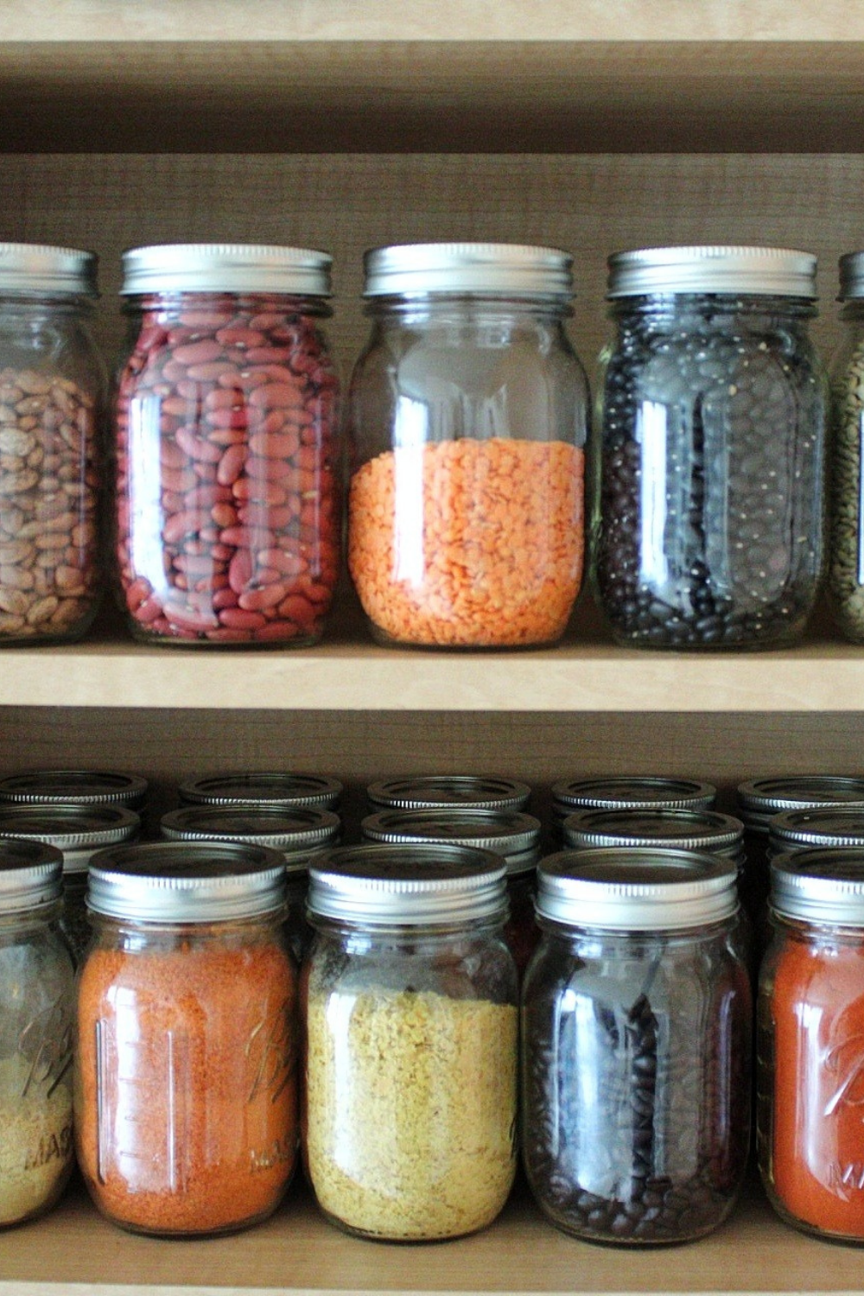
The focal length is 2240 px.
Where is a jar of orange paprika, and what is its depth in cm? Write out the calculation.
Position in the image: (188, 1039)
Edge pixels: (184, 841), (184, 1234)
Apparent span = 1234 - 841 = 393 px
Actual span: about 13.4 cm
Distance from the camera = focal length * actual span / apparent span = 2240 * 13.4 / 393 = 76.4 cm
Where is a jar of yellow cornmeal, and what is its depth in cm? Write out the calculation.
Position in the image: (411, 1038)
Edge pixels: (407, 848), (411, 1241)
Apparent span = sqrt((411 - 407)^2 + (1241 - 848)^2) = 393 px
Actual span: about 13.4 cm
Distance from the camera = focal length * actual span / apparent span = 2240 * 13.4 / 393 = 76.4 cm
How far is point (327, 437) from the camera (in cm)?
77.9
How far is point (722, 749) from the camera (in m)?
0.97
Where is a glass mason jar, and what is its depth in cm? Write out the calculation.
Position in the image: (465, 446)
Edge pixels: (465, 644), (469, 244)
Apparent span = sqrt((469 - 465)^2 + (644 - 244)^2) = 400 px
Actual span: about 13.7 cm
Distance from the camera = focal length * actual span / apparent span = 2240 * 13.7 / 400 = 76.7 cm
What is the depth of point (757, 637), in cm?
77.0
